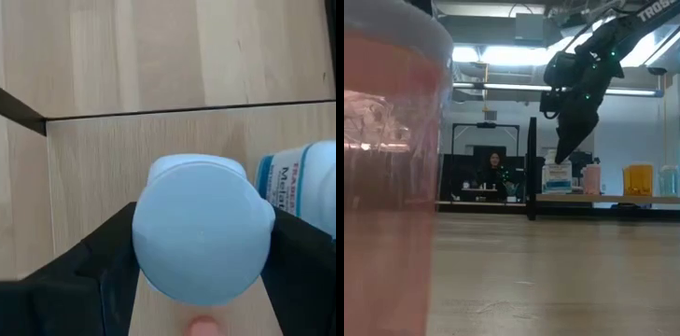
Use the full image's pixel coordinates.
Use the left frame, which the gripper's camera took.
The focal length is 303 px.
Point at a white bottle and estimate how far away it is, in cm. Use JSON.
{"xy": [200, 237], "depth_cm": 8.3}
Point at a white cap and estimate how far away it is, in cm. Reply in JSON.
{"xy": [149, 252], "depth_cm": 8.3}
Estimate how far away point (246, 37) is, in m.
0.224
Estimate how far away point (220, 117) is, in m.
0.173
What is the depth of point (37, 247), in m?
0.206
